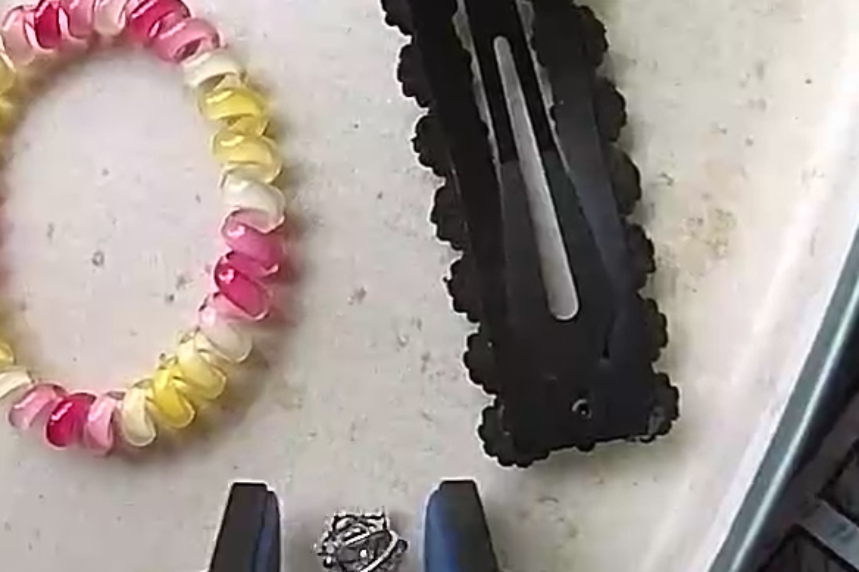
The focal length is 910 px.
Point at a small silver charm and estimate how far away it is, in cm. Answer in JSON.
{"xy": [365, 546], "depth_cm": 13.1}
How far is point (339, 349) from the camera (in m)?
0.133
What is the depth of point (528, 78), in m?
0.121
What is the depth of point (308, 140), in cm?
13.3
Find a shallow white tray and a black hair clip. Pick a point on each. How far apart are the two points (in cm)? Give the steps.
Shallow white tray: at (774, 2), depth: about 11.8 cm
Black hair clip: at (503, 55), depth: about 12.1 cm
Offset in the image plane: about 4.2 cm
Depth offset = 12.1 - 11.8 = 0.3 cm
Total distance = sqrt(offset in the image plane^2 + depth offset^2) = sqrt(4.2^2 + 0.3^2) = 4.2 cm
